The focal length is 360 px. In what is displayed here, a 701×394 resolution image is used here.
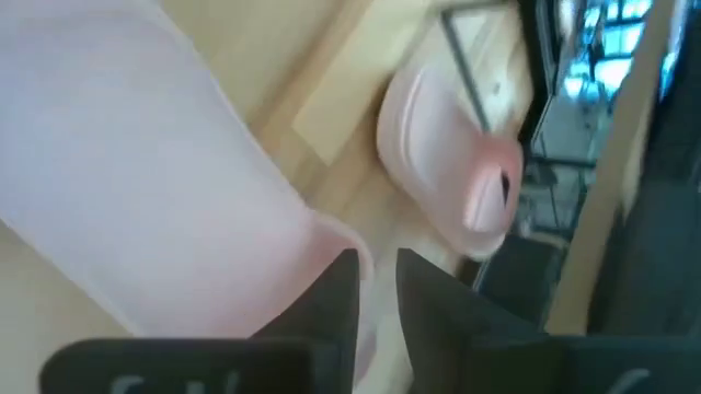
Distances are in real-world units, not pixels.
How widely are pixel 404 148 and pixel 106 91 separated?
0.565 ft

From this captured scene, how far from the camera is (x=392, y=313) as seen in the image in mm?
306

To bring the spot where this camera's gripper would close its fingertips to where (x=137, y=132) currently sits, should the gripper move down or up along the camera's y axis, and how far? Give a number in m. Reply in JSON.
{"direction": "up", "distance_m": 0.043}

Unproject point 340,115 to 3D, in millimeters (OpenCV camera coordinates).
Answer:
(-4, -50, 213)

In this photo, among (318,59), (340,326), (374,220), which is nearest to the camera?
(340,326)

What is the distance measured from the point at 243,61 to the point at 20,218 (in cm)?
10.2

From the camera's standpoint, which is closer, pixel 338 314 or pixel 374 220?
pixel 338 314

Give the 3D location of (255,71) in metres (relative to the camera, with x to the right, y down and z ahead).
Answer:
(-0.043, -0.060, 0.167)

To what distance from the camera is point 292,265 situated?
0.668ft

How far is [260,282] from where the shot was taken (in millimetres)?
189

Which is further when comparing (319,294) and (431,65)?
(431,65)

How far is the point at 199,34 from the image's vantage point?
14.5cm

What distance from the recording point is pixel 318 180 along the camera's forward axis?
0.211m

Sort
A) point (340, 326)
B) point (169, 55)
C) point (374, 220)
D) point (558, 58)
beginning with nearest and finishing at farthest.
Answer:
point (340, 326), point (169, 55), point (374, 220), point (558, 58)

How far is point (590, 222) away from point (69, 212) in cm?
21.9

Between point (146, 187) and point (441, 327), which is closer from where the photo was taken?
point (441, 327)

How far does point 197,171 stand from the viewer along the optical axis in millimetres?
153

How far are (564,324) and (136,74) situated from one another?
20.5cm

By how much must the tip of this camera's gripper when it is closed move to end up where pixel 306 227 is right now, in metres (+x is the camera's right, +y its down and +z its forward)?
(-0.034, -0.002, 0.097)

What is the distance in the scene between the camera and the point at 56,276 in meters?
0.125

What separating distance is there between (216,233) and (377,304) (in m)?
0.163

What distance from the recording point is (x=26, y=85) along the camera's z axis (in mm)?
107

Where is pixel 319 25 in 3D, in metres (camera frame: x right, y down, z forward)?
(-0.015, -0.093, 0.189)

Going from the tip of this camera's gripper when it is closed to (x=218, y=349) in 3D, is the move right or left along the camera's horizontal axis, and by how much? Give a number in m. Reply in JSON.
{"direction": "left", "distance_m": 0.023}

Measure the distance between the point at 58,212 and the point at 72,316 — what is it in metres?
0.041

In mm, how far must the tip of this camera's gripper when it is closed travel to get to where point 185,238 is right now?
93

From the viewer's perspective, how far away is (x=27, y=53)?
106 millimetres
